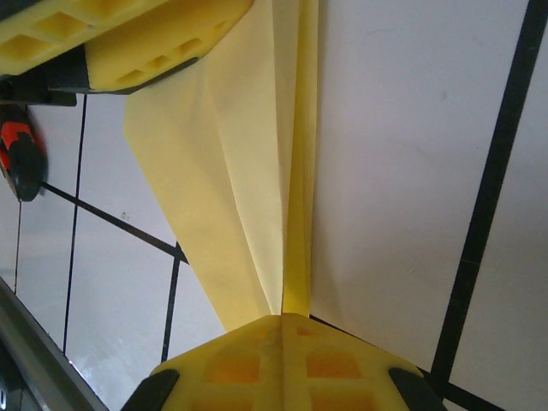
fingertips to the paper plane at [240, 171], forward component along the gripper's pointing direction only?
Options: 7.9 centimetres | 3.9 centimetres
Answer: 3.9 centimetres
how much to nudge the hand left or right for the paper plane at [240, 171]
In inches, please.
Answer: Left 0.5 inches.
